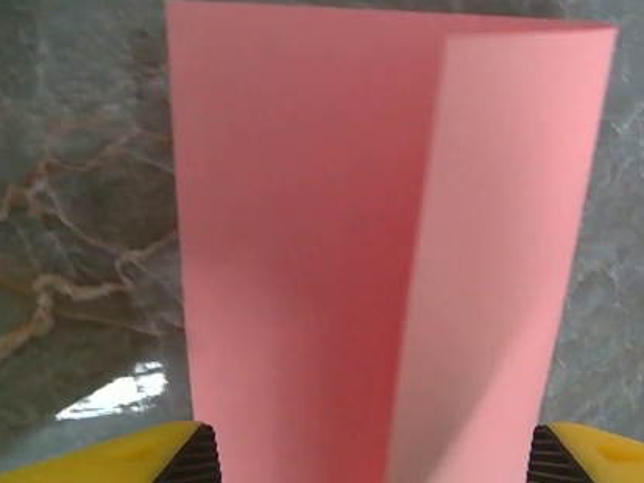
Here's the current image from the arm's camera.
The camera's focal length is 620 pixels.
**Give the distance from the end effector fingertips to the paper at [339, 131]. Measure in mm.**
49

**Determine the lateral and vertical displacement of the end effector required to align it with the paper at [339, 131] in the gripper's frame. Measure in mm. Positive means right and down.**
-5, -44

